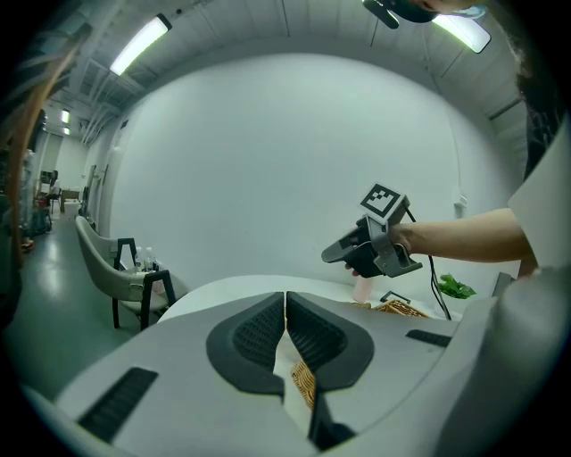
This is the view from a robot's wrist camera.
**Which is closer to where the photo was taken from, the surface at column 330, row 195 or the surface at column 201, row 228?**
The surface at column 330, row 195

**The surface at column 207, row 311 — depth?**
6.4cm

**What's the z-distance of the surface at column 268, row 166 from the camera?**
62.0cm

